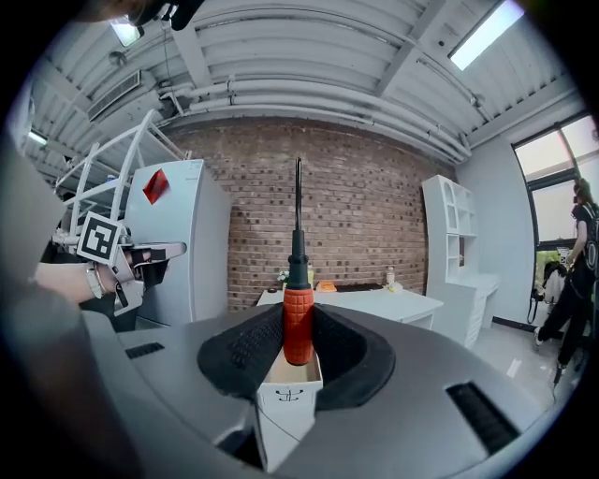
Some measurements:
is there a screwdriver here
Answer yes or no. yes
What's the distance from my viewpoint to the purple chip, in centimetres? purple chip not visible
